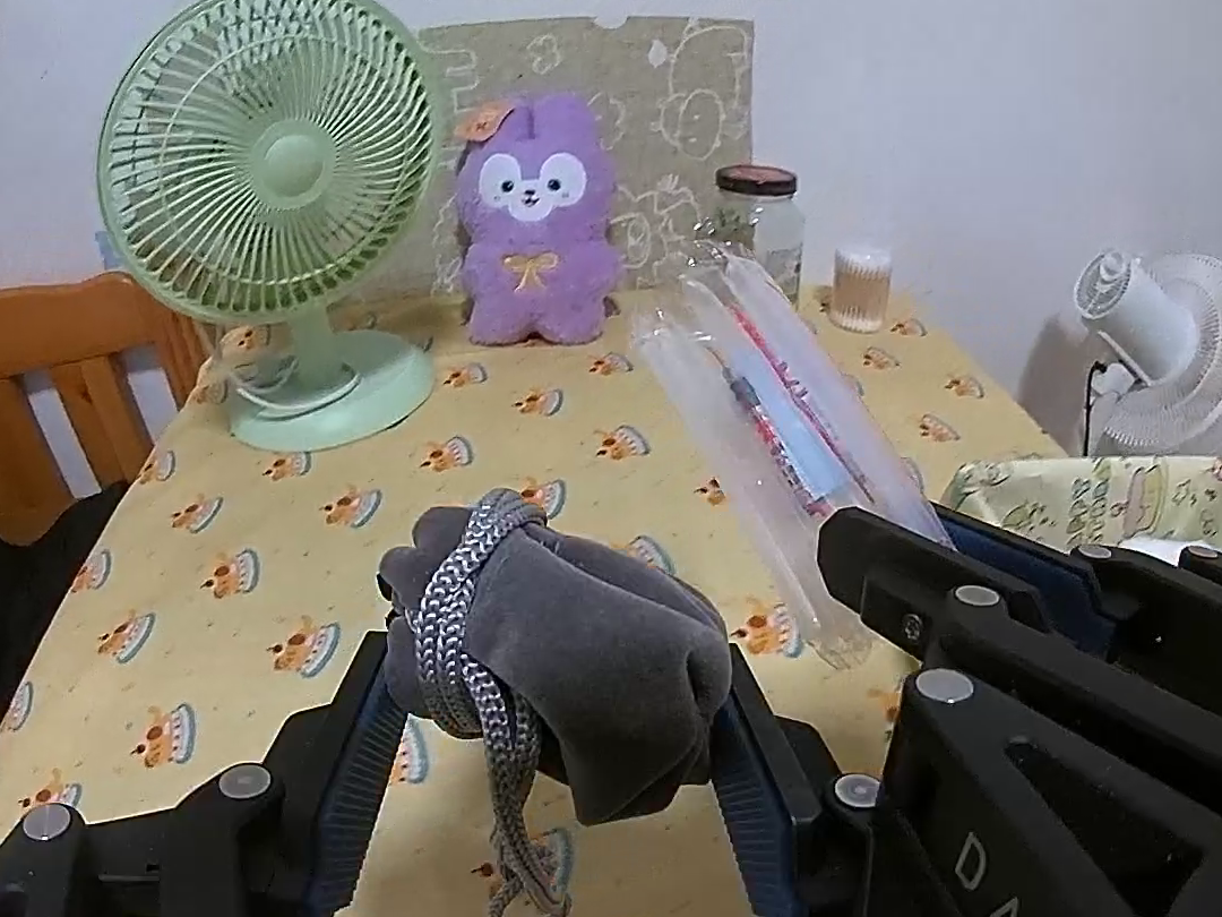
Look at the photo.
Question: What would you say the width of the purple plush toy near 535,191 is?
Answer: 12.4 centimeters.

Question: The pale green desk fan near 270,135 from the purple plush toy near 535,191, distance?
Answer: 26.9 centimeters.

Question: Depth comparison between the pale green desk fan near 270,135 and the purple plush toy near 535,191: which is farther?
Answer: The purple plush toy.

